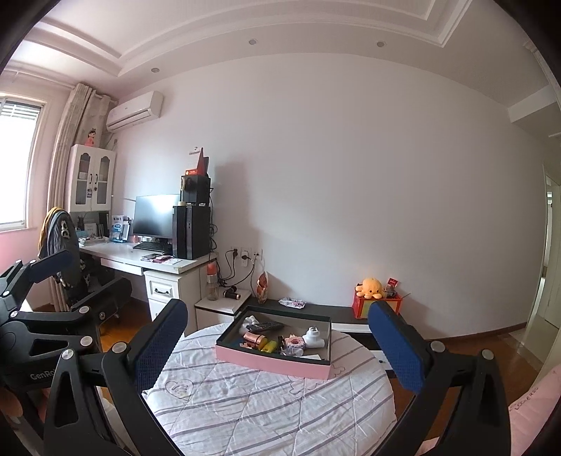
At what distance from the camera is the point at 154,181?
1788 mm

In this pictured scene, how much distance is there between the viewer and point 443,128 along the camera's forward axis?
127.4 centimetres

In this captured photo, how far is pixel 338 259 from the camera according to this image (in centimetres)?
154.8

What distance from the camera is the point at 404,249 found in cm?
144.8

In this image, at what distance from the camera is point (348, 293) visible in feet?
5.102

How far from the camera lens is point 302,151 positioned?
153.0 cm

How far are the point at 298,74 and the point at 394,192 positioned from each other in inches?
50.57

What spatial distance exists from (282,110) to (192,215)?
1082 mm

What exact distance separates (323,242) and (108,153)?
248.1 cm

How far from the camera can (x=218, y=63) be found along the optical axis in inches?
61.85

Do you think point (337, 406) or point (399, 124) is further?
point (399, 124)

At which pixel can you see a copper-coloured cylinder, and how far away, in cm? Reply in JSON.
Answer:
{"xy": [253, 339], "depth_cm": 52.9}

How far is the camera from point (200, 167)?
56.31 inches

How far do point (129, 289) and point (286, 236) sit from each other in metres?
1.492

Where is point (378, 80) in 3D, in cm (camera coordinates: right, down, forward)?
(89.0, -138.9, 133.9)

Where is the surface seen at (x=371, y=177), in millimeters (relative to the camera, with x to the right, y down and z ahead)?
(710, -466, 1454)

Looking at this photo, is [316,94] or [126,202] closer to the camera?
[316,94]

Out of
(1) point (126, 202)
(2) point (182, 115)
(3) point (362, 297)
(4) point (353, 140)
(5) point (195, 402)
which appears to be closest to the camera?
(5) point (195, 402)
